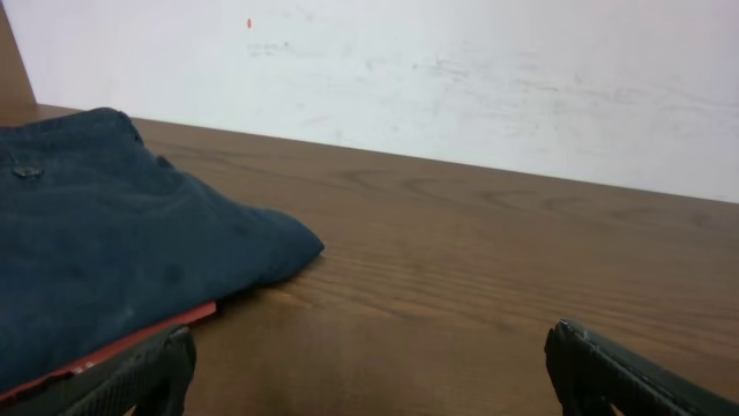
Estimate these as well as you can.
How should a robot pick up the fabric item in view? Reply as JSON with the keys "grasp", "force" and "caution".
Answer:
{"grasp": "pinch a raised fold or the loose corner", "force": "gentle but firm", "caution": "avoid dragging along the reddish item beneath it"}
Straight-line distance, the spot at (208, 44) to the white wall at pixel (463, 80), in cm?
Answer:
37.4 centimeters
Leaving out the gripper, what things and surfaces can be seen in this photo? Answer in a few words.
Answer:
dark blue cloth, reddish flat item, brown wood-grain surface, white wall or panel
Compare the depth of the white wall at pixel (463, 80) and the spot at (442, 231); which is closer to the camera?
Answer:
the spot at (442, 231)
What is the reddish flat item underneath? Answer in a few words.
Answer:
the dark blue cloth
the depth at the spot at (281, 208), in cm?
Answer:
43.9 centimeters
